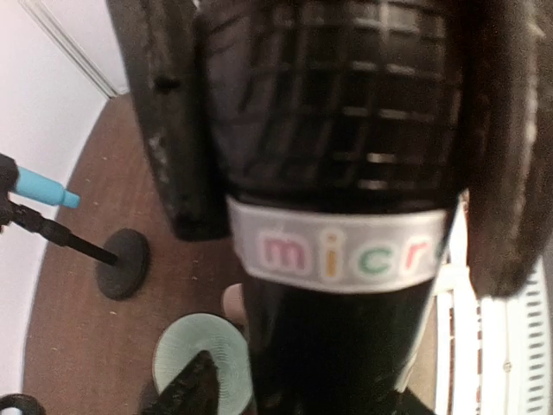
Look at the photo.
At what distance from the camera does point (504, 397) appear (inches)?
It's about 7.4 inches away.
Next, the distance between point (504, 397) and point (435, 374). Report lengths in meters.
Straight line: 0.081 meters.
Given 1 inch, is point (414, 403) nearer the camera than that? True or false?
false
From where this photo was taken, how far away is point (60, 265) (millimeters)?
441 millimeters.
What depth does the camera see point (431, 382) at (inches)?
Close to 8.7 inches.
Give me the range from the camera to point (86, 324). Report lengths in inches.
That's 14.3 inches.
